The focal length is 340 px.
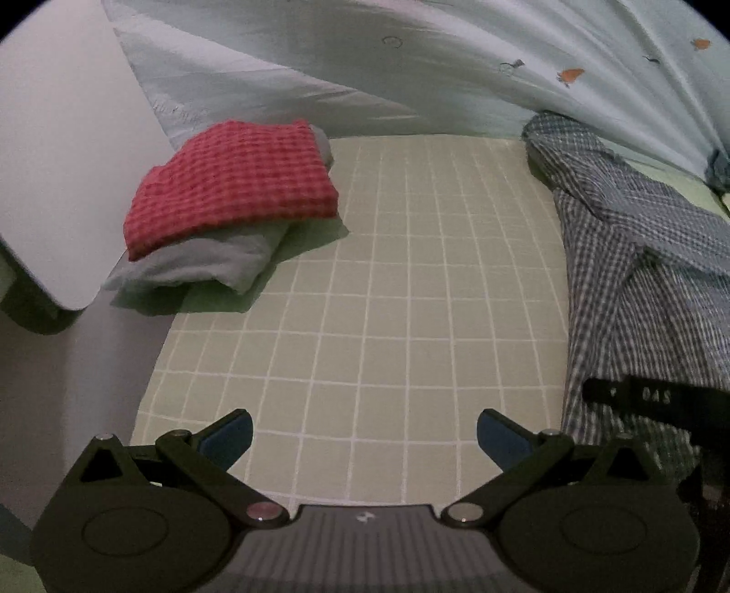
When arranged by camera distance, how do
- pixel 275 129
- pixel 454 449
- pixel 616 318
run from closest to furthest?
1. pixel 454 449
2. pixel 616 318
3. pixel 275 129

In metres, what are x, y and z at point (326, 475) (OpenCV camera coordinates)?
(-0.029, 0.107, 0.215)

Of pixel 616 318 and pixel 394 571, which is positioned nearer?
pixel 394 571

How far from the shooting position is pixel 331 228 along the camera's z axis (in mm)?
378

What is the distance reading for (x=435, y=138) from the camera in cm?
52.3

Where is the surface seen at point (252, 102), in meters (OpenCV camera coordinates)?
(-0.186, -0.351, 0.442)

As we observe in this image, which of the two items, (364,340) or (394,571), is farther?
(364,340)

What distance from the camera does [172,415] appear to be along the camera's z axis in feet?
0.798

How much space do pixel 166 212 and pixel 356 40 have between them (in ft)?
1.220

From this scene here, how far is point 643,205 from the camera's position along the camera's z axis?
35.0 cm

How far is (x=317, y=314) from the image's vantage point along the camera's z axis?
30.4cm

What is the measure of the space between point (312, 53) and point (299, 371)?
0.461 m

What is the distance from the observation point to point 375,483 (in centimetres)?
21.2

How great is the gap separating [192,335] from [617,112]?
80.6 cm

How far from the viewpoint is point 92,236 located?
0.328 meters

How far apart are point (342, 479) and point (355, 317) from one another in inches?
5.58

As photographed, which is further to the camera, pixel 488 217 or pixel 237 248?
pixel 488 217

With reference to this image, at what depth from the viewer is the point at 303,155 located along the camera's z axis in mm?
336

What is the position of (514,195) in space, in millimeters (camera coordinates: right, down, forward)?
(200, -171, 411)

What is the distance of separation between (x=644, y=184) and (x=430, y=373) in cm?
51.9

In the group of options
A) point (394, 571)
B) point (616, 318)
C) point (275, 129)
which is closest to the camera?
point (394, 571)

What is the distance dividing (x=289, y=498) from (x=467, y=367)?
0.555ft

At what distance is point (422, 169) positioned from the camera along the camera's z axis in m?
0.455
